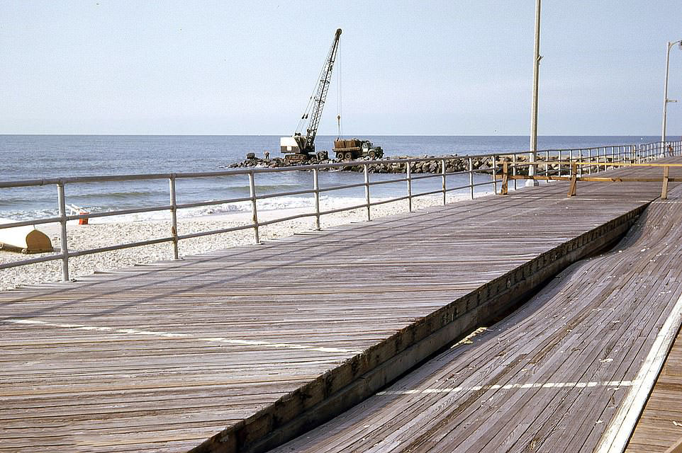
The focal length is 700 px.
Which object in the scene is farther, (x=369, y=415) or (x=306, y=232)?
(x=306, y=232)

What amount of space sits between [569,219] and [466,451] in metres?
8.50

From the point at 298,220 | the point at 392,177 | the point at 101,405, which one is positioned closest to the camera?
the point at 101,405

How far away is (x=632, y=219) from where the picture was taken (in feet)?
40.2

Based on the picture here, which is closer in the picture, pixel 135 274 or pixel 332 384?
pixel 332 384

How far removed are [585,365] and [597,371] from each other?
14 cm

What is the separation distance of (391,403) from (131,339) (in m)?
1.81

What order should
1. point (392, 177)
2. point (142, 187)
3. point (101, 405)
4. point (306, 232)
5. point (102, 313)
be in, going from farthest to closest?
point (392, 177)
point (142, 187)
point (306, 232)
point (102, 313)
point (101, 405)

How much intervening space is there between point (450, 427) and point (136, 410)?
1.53 metres

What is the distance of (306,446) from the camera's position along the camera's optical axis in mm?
3326

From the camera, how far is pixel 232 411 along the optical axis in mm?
3281

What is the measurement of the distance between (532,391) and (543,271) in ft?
13.1

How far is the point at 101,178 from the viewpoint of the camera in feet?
22.6

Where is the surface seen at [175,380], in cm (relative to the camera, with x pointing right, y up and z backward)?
(-89, -83, -374)

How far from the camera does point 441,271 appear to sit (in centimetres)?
677

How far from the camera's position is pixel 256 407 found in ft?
10.9

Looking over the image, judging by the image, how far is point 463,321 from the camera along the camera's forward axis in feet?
18.4

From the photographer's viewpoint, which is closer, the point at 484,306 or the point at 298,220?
the point at 484,306

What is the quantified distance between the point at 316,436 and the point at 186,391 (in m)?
0.71

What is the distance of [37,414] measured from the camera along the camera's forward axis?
131 inches

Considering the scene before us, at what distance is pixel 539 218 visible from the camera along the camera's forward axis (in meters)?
11.3

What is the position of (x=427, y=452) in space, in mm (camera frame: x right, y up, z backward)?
(393, -1026, -3160)

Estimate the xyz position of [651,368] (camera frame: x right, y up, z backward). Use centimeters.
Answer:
(190, -87, -427)
